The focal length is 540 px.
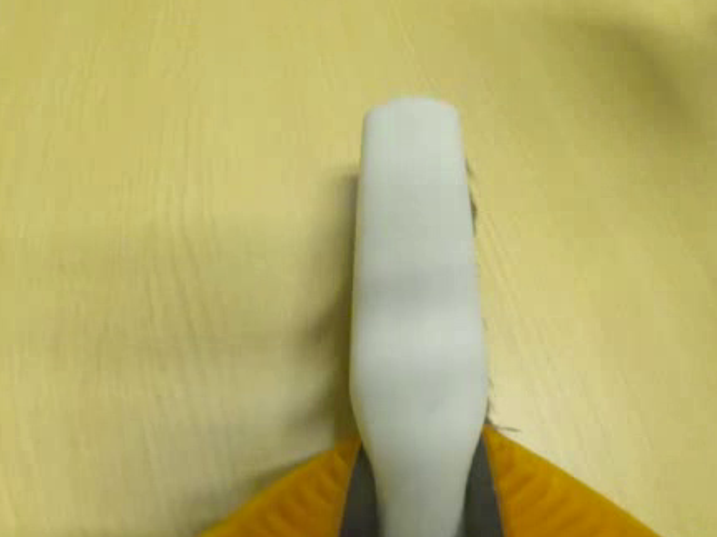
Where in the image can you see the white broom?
(415, 283)

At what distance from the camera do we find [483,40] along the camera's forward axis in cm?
27.8

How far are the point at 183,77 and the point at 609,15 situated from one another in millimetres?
301

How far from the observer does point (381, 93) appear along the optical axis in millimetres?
250

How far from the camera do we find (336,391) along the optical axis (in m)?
0.188

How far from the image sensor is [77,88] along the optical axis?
9.16 inches

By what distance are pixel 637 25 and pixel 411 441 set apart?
370 millimetres

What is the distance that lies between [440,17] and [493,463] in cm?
27.8

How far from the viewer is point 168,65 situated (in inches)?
9.59

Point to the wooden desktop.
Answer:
[65, 231]

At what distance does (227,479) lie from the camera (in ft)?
0.560

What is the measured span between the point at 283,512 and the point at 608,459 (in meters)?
0.137

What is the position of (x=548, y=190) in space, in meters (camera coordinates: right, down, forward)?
(0.091, -0.042, 0.239)

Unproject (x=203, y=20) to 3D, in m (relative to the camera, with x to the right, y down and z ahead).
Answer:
(-0.093, -0.156, 0.261)

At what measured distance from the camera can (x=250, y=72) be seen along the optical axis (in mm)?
247

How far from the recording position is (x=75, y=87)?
0.233m
